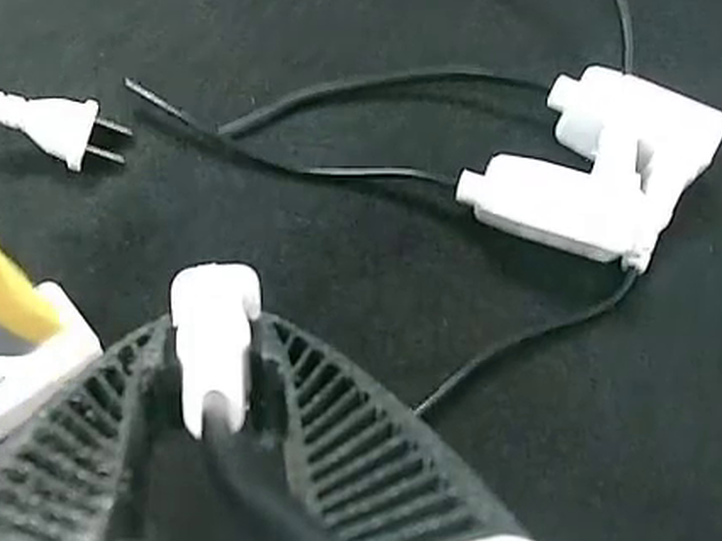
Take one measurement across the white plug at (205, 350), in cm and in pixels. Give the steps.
Actual size ≈ 1.2 cm
Opposite edges: (176, 352), (251, 347)
Size in the image = √((251 - 176)² + (352 - 347)²) = 75 px
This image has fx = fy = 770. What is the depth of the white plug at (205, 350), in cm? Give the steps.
Depth = focal length · actual size / size in the image = 770 · 1.2 / 75 = 12.3 cm
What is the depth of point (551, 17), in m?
0.314
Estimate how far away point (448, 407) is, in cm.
23.7
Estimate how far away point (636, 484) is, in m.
0.226
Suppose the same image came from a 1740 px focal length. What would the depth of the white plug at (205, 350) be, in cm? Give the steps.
Depth = focal length · actual size / size in the image = 1740 · 1.2 / 75 = 27.8 cm
